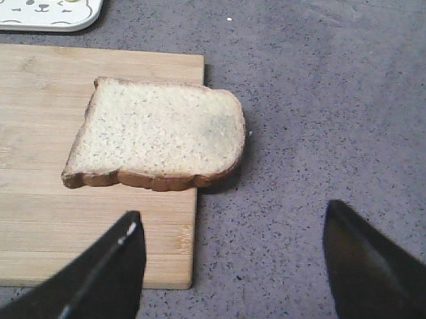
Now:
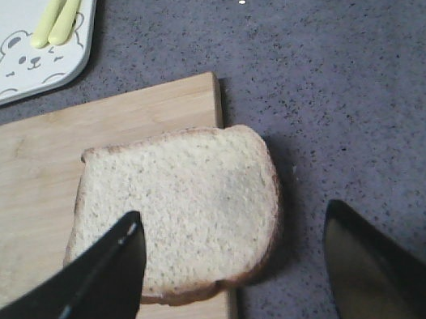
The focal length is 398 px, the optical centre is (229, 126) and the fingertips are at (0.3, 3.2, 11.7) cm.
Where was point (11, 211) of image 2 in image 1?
[16, 107]
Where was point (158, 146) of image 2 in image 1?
[161, 88]
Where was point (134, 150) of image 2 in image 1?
[141, 86]
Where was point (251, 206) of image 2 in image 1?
[225, 138]
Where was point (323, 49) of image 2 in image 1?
[282, 66]
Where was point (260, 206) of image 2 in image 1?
[232, 139]
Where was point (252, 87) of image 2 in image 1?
[228, 75]
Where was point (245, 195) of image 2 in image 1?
[222, 131]
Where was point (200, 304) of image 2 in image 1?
[174, 193]
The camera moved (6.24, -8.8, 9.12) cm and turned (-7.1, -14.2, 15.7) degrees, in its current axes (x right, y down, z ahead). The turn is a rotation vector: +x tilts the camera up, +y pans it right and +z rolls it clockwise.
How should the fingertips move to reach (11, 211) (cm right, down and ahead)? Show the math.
In image 1: (16, 107)
Lens distortion: small
Corrected for the turn = (16, 107) rotated by (7.1, 14.2, -15.7) degrees = (125, 102)
Shift in x = 125 - 11 = 114 px
Pixels from centre = 125 - 229 = -104 px
Depth = (focal length × move right - pixels from centre × move ahead) / shift = (398 × 6.24 - (-104) × 9.12) / 114 = (2483.52 - (-948.48)) / 114 = 3432 / 114 = 30.1 cm
Right of the camera ≈ -16.3 cm
Down from the camera ≈ 6.4 cm
From the fingertips = (right, down, depth) - fingertips = (-16.3, 6.4, 30.1) - (0.3, 3.2, 11.7) = (-16.6, 3.2, 18.4) cm
Between the fingers? no
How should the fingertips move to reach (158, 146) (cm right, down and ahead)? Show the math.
In image 1: (161, 88)
Lens distortion: small
Corrected for the turn = (161, 88) rotated by (7.1, 14.2, -15.7) degrees = (244, 45)
Shift in y = 45 - 146 = -101 px
Pixels from centre = 45 - 126 = -81 px
Depth = (focal length × move down - pixels from centre × move ahead) / shift = (398 × (-8.8) - (-81) × 9.12) / (-101) = (-3502.4 - (-738.72)) / (-101) = -2763.68 / (-101) = 27.4 cm
Right of the camera = (x - centre x) × depth / focal length = (158 - 229) × 27.4 / 398 = -4.9 cm
Down from the camera = (y - centre y) × depth / focal length = (146 - 126) × 27.4 / 398 = 1.4 cm
From the fingertips = (right, down, depth) - fingertips = (-4.9, 1.4, 27.4) - (0.3, 3.2, 11.7) = (-5.2, -1.8, 15.7) cm
Between the fingers? no
